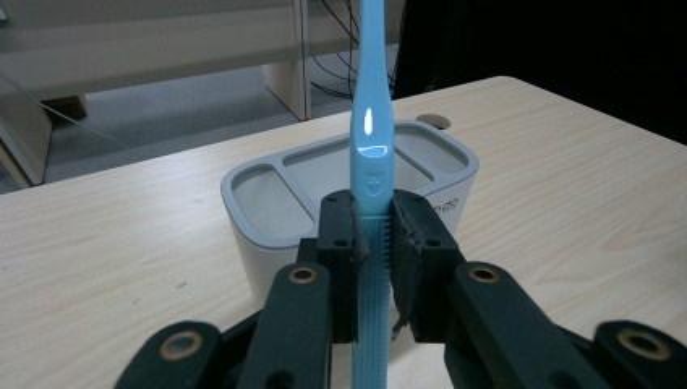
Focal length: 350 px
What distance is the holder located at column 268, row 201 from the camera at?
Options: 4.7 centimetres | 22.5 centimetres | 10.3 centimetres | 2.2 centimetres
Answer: 22.5 centimetres
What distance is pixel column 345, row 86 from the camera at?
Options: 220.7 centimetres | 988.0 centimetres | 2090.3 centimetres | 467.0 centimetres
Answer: 220.7 centimetres
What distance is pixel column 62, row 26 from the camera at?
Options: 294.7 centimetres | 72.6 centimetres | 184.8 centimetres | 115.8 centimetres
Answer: 115.8 centimetres
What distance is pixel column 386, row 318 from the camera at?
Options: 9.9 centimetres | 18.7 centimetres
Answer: 9.9 centimetres
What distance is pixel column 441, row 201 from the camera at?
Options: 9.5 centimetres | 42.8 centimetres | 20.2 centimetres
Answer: 20.2 centimetres
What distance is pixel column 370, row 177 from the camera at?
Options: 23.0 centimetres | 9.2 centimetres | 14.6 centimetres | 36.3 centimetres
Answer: 9.2 centimetres
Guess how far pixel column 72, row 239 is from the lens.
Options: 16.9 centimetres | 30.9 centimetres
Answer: 30.9 centimetres
